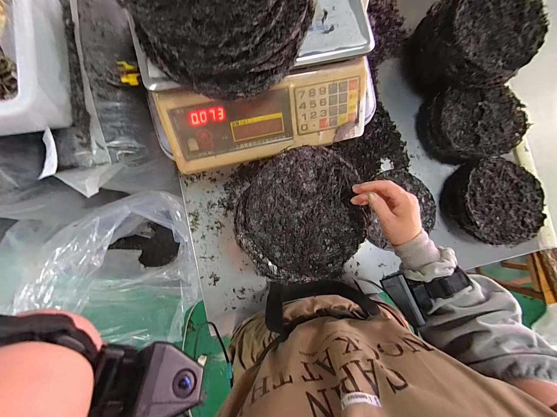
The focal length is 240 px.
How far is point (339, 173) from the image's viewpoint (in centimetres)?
40.8

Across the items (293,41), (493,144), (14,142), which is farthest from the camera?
(493,144)

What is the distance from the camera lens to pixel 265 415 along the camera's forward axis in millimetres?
187

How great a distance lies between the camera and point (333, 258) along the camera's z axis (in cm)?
38.1

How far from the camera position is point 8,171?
16.43 inches

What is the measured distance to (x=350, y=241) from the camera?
0.387 metres

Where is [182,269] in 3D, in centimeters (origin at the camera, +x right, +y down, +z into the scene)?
(-25.5, 16.1, 65.0)

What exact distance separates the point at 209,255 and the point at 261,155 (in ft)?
0.944

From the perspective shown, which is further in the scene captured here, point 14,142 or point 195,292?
point 195,292

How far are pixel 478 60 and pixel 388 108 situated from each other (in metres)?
0.189

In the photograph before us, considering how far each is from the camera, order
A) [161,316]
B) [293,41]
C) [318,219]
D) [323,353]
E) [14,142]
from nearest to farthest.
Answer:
1. [323,353]
2. [293,41]
3. [318,219]
4. [14,142]
5. [161,316]

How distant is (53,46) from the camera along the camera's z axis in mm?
373

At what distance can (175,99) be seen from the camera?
349mm

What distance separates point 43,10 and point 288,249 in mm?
509

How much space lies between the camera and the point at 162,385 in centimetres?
11.2

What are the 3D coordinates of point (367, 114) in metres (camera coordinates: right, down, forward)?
(0.175, -0.186, 0.482)

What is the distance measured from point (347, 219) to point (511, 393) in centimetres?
25.5

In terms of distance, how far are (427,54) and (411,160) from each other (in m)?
0.247

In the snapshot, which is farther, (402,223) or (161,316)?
(161,316)

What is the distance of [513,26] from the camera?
0.514 m

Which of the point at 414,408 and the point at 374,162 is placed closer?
the point at 414,408

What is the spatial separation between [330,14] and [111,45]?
1.267 ft

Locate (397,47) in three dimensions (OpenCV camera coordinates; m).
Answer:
(0.318, -0.429, 0.651)
